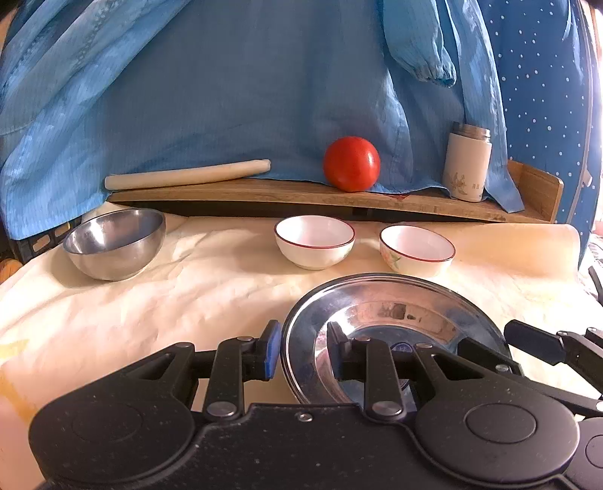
Tell me how wide the red tomato is. Measure in metres. Tell me briefly.
Roughly 0.069 m.
Guess how far the wooden board at column 539, row 187 is from the lens. Measure in metres. Tell me briefly.
Roughly 0.341 m.
